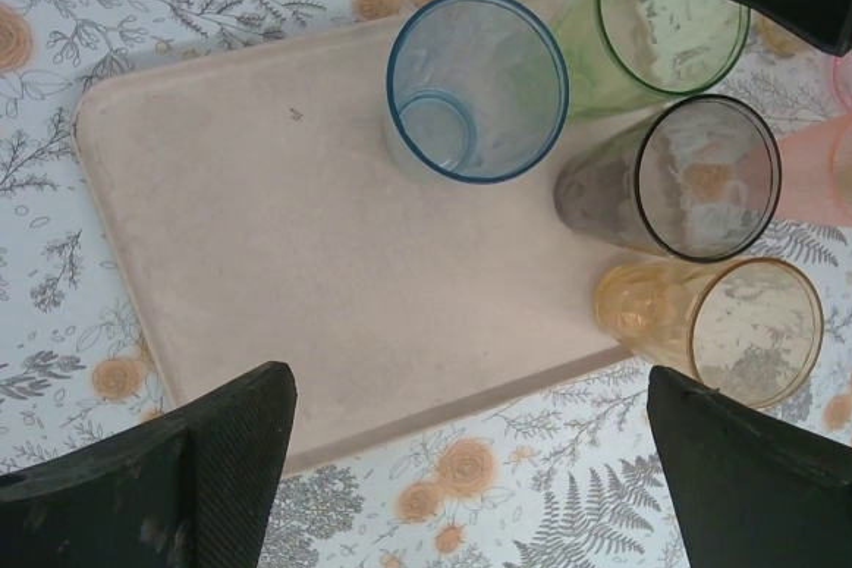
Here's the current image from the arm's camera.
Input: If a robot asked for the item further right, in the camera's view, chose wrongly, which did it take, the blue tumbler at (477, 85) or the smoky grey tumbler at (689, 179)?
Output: the blue tumbler
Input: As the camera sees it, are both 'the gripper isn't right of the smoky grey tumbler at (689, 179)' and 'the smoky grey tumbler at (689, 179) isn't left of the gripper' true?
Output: yes
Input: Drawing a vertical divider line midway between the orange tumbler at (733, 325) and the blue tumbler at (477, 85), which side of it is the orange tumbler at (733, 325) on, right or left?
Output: right
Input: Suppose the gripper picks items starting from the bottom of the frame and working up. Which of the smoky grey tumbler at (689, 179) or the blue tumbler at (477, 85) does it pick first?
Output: the smoky grey tumbler
